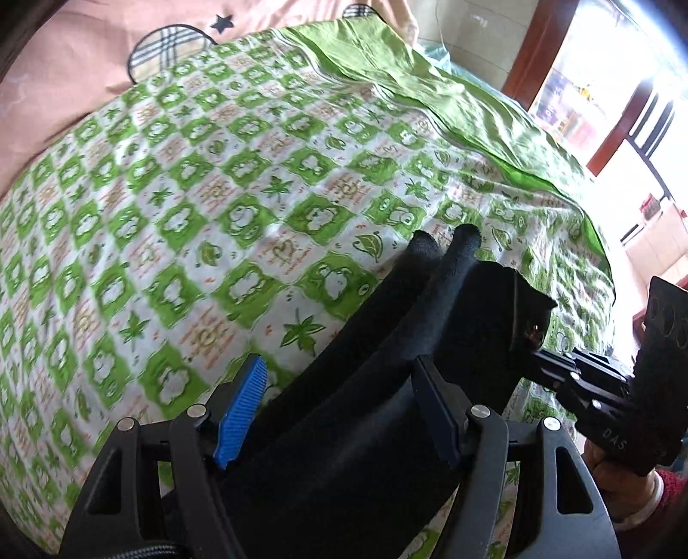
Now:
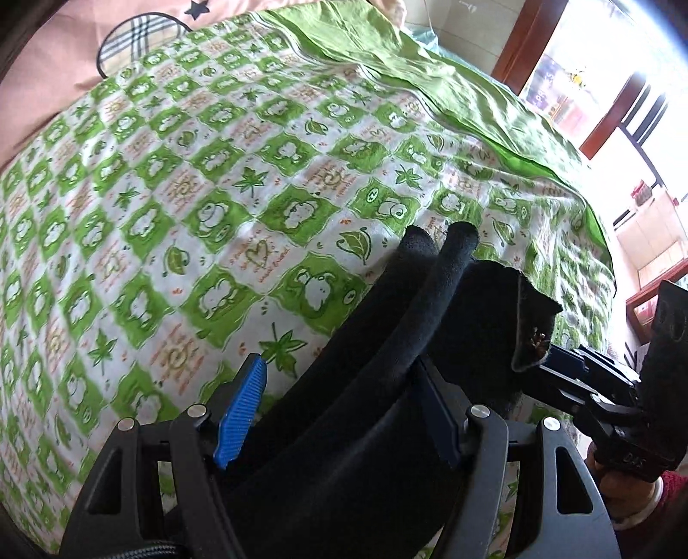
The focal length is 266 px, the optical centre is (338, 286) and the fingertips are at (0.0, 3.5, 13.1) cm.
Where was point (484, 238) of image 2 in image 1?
[483, 242]
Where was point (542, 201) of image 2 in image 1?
[539, 211]
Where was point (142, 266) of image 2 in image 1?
[176, 257]
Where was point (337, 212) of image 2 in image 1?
[354, 218]
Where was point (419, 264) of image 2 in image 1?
[424, 265]
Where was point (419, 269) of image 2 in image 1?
[424, 271]
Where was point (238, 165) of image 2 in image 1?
[265, 174]
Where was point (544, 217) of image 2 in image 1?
[540, 226]
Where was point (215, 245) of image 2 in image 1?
[245, 242]
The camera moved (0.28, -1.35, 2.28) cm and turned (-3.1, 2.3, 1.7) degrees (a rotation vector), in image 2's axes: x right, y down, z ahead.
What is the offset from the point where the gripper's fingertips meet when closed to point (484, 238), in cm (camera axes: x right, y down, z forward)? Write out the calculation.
In image 1: (483, 242)
Lens distortion: too large to triangulate
Estimated depth ~ 17.2 cm
Right of the camera ~ 10.7 cm
Down from the camera ~ -3.6 cm
From the fingertips = (right, down, depth) - fingertips = (10.7, -3.6, 17.2) - (0.0, 3.5, 13.1) = (10.7, -7.1, 4.1) cm
Would the fingertips close on that exact spot? no
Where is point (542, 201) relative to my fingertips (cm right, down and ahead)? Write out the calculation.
In image 1: (539, 211)
Lens distortion: large, but it has little effect on this depth
Corrected for the turn = (539, 211) rotated by (3.1, -2.3, -1.7) degrees = (523, 192)
Parallax in x = 523 - 542 = -19 px
Pixels from centre = 523 - 338 = 185 px
Depth = (focal length * move right - pixels from centre * move ahead) / parallax = (266 * 0.28 - 185 * 2.28) / (-19) = (74.48 - 421.8) / (-19) = -347.32 / (-19) = 18.3 cm
Right of the camera ~ 18.9 cm
Down from the camera ~ -8.0 cm
From the fingertips = (right, down, depth) - fingertips = (18.9, -8.0, 18.3) - (0.0, 3.5, 13.1) = (18.9, -11.5, 5.2) cm
Would the fingertips close on that exact spot? no
